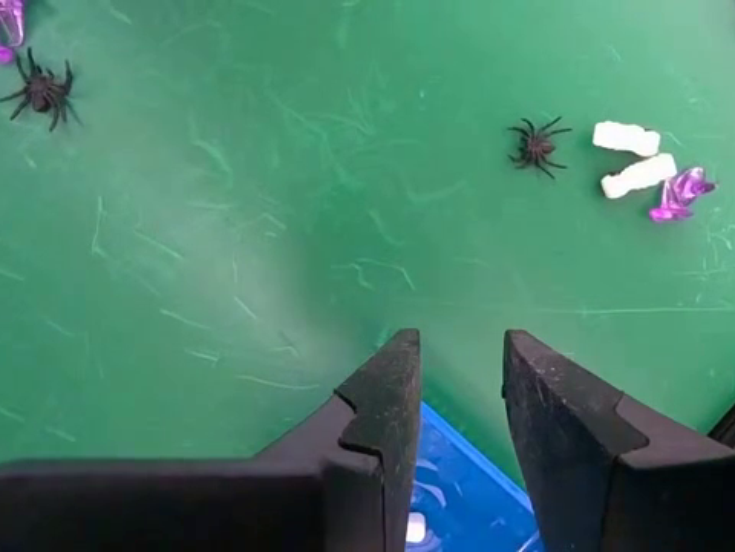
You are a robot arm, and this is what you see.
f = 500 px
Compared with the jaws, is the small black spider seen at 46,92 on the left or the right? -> left
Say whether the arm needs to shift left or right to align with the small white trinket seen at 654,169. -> right
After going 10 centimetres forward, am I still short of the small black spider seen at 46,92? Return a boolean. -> true
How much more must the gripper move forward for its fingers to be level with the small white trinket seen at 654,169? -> 6.2 inches
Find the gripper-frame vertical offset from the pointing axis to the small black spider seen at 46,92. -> up by 2.1 inches
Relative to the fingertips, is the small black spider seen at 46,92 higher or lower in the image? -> higher
